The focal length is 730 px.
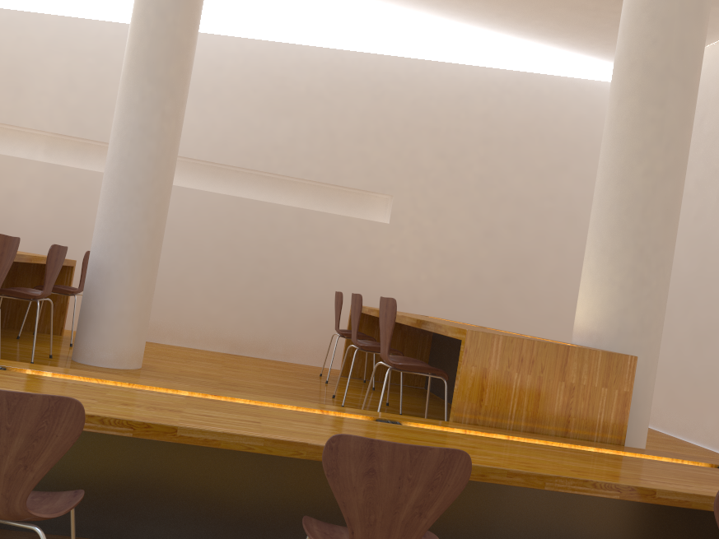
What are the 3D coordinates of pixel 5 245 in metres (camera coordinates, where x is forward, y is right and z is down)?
(3.25, -1.58, -0.11)

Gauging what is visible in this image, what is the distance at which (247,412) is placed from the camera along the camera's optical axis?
2.41m

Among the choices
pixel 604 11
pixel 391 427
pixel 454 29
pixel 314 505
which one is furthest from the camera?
pixel 454 29

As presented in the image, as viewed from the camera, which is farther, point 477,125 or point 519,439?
point 477,125

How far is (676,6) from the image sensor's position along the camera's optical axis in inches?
143

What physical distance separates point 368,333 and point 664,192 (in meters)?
3.02

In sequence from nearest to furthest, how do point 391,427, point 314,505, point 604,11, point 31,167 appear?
point 391,427 < point 314,505 < point 604,11 < point 31,167

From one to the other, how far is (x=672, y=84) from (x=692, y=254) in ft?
8.56

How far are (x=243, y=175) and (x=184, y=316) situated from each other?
1390mm

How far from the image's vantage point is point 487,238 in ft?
22.4

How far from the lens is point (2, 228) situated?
20.1 ft

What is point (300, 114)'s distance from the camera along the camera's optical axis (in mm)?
6549

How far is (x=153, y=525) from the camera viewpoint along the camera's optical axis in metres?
2.72

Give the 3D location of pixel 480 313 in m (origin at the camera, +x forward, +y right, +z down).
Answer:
(6.79, 1.12, 0.41)

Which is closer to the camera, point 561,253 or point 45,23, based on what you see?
point 45,23

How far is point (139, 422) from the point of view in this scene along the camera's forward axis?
6.62ft

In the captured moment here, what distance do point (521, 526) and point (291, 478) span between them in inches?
37.6

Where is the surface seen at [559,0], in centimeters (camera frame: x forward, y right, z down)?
(569, 155, -209)

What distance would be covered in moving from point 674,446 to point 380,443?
3971 mm

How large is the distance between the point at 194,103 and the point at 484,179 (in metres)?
2.72

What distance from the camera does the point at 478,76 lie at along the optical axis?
682 centimetres

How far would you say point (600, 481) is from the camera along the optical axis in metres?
2.23
